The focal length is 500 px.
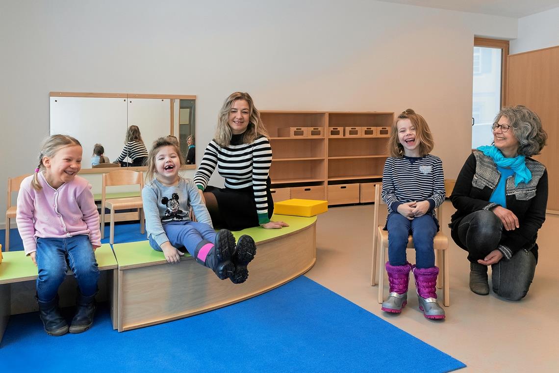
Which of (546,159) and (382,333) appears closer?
(382,333)

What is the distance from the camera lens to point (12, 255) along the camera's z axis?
2.55 meters

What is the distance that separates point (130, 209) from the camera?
5.37m

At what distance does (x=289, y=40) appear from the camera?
6.27 metres

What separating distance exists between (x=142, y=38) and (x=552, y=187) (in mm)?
4977

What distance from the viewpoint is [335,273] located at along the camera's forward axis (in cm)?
335

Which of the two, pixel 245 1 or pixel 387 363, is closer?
pixel 387 363

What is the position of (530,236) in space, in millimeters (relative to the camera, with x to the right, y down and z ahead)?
(1403, 278, 2793)

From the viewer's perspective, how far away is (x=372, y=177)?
6844 millimetres

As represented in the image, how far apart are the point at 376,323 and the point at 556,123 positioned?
14.8 ft

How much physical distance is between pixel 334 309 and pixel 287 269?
0.53 metres

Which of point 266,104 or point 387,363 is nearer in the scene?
point 387,363

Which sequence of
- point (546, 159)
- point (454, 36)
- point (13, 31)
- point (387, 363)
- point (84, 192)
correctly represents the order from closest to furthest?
point (387, 363)
point (84, 192)
point (13, 31)
point (546, 159)
point (454, 36)

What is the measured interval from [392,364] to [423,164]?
123 cm

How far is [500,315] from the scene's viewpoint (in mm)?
2574

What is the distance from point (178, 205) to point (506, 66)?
22.7ft

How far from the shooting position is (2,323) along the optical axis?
7.44 feet

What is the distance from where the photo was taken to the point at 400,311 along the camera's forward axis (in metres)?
2.57

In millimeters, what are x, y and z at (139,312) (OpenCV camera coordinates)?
(-671, 608, 2402)

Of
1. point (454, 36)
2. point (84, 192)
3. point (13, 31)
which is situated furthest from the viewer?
point (454, 36)

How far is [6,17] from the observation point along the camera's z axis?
16.1 ft

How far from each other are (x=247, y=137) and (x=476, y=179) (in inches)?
56.4

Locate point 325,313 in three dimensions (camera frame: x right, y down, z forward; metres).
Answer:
(0.24, 0.66, 2.58)
